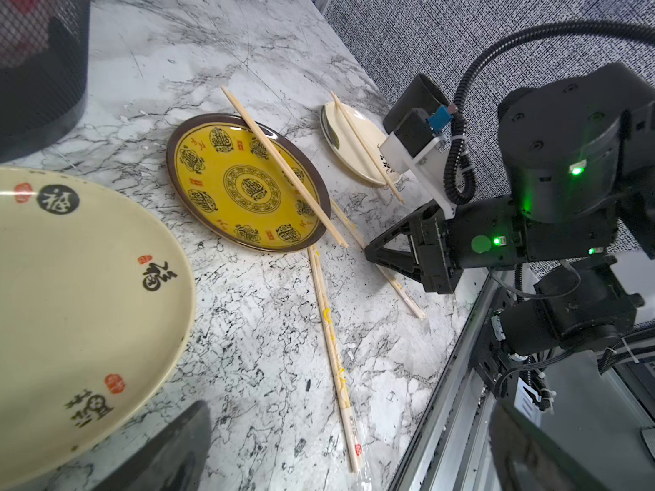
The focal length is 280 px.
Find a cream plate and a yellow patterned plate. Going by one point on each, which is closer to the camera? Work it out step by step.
Cream plate: pixel (64, 301), depth ≈ 14.9 cm
Yellow patterned plate: pixel (237, 191), depth ≈ 25.0 cm
Compare the depths: 14.9 < 25.0
Closer to the camera: cream plate
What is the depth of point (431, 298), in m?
0.352
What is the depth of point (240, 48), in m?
0.371
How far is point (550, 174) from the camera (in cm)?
15.0
